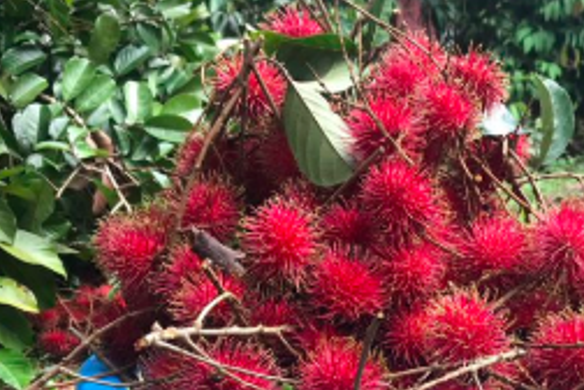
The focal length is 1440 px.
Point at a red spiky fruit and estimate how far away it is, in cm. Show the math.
Position in the image: (228, 386)
Opposite edges: (174, 384), (276, 388)
Size in pixels = √((276 - 174)² + (388 - 384)²) = 102 px
Actual size ≈ 6.0 cm
Depth = focal length · actual size / size in pixels = 1440 · 6.0 / 102 = 84.7 cm
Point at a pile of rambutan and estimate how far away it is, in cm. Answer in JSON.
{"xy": [402, 279], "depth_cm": 88.8}
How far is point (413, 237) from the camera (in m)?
0.91
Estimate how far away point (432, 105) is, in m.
0.94
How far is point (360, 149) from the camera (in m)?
0.91
